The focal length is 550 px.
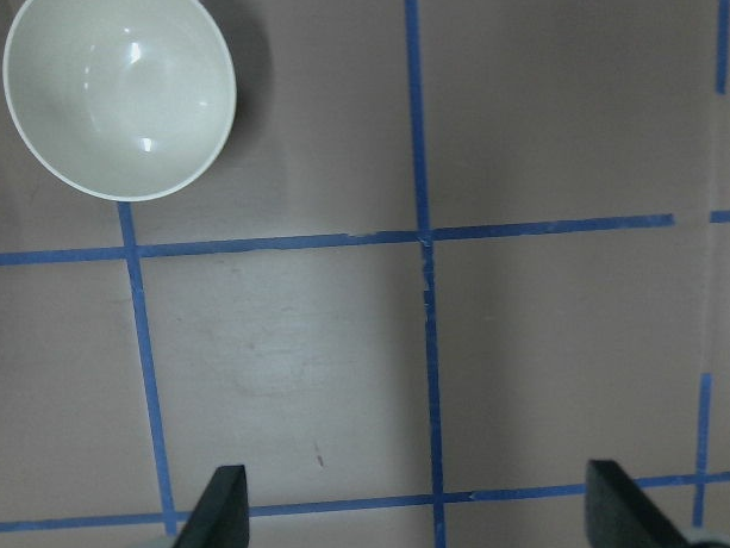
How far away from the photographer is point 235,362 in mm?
468

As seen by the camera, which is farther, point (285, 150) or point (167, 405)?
point (167, 405)

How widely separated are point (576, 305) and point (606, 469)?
1.158ft

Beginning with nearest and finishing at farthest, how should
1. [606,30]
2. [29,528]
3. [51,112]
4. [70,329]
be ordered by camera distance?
[51,112] < [606,30] < [70,329] < [29,528]

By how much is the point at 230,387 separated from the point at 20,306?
182 millimetres

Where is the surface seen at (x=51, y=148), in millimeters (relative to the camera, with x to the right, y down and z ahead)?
(-215, -86, 381)

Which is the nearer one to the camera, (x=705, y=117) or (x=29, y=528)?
(x=705, y=117)

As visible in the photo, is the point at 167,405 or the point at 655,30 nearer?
the point at 655,30

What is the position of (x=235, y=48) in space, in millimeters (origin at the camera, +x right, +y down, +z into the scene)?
(-99, -172, 423)

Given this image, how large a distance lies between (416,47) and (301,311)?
0.747ft

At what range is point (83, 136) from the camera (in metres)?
0.408

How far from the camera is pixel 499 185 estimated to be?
445mm

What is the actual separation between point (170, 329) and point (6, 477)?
20.2 centimetres

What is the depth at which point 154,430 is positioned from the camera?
0.479 metres

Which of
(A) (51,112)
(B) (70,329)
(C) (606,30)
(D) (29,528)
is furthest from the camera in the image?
(D) (29,528)

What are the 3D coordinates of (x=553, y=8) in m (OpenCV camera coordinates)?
(0.143, -0.202, 0.419)

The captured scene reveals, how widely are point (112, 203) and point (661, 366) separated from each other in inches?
18.95

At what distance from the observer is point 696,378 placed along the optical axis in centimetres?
48.2

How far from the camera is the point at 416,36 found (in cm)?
42.1

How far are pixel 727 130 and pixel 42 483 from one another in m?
0.649

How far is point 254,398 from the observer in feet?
1.559

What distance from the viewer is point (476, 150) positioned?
439 millimetres

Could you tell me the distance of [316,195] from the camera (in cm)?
44.3
